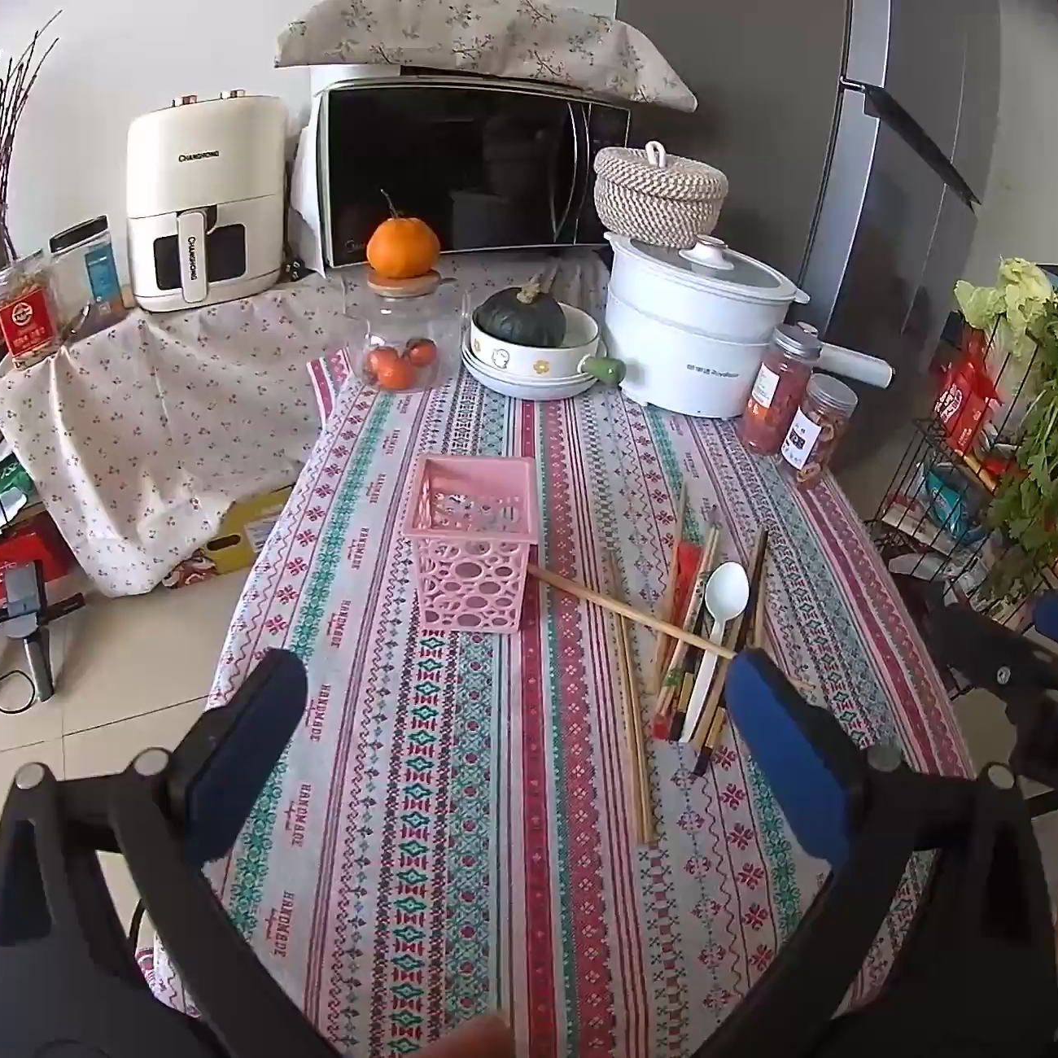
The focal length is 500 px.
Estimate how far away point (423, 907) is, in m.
0.199
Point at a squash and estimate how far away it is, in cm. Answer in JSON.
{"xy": [525, 313], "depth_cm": 51.0}
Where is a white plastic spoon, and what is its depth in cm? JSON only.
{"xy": [728, 585], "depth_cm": 37.0}
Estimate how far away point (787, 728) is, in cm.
7.7
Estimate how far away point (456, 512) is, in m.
0.350
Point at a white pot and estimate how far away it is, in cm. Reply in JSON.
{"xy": [692, 321], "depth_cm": 46.9}
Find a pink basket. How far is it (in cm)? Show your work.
Location: (470, 516)
Endpoints: (469, 630), (471, 456)
Apparent size = sqrt((471 - 469)**2 + (630 - 456)**2) = 174 px
Real size ~ 11.6 cm
Depth = focal length * real size / apparent size = 500 * 11.6 / 174 = 33.3 cm
